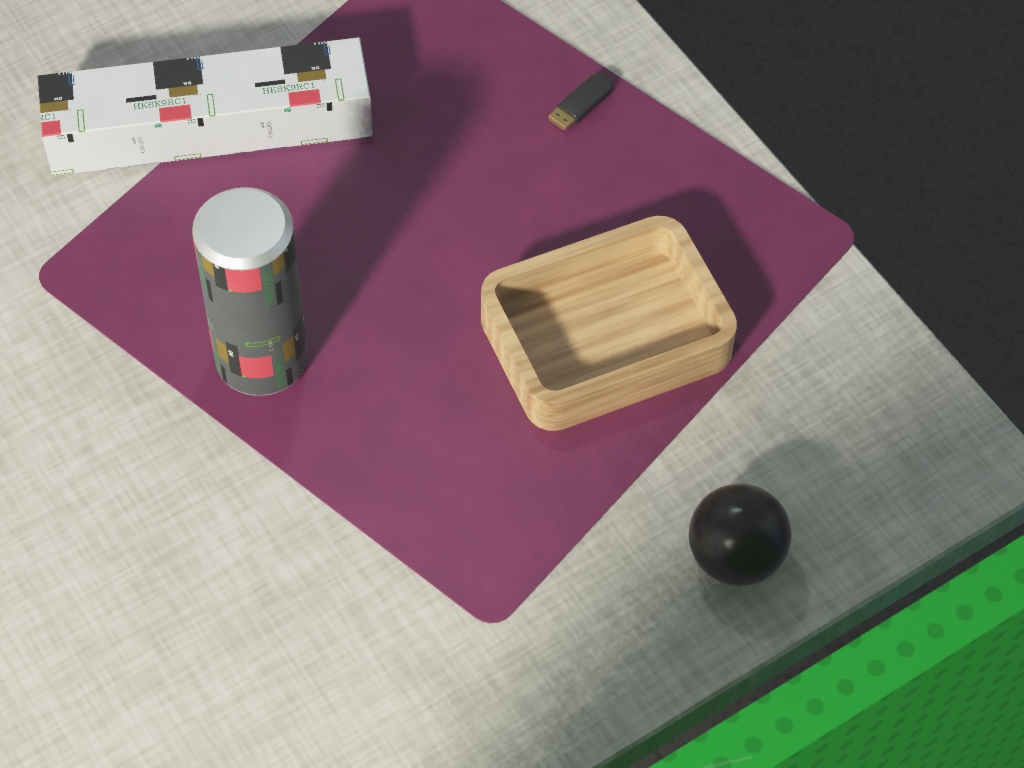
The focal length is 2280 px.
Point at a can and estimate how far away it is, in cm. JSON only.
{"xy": [251, 290], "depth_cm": 120.6}
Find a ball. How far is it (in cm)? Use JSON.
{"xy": [740, 534], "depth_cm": 120.1}
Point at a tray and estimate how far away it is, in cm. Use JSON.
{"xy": [607, 322], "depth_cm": 132.7}
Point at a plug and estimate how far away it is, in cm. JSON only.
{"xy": [582, 101], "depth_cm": 140.5}
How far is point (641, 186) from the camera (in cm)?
138.3
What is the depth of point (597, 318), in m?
1.328
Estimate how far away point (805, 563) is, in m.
1.251
